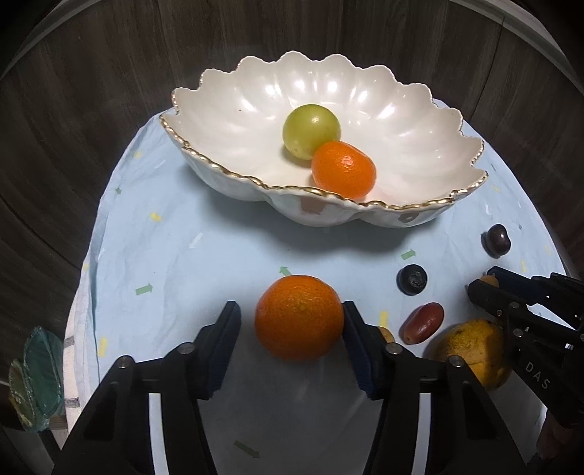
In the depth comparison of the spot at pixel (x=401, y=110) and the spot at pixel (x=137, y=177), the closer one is the spot at pixel (x=137, y=177).
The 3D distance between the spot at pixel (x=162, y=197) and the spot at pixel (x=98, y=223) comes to 2.9 inches.
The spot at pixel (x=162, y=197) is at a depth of 6.7 inches.
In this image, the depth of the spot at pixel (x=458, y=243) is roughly 6.0 inches.
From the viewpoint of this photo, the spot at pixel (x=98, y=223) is 6.0 inches away.
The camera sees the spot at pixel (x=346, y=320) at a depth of 4.1 inches.
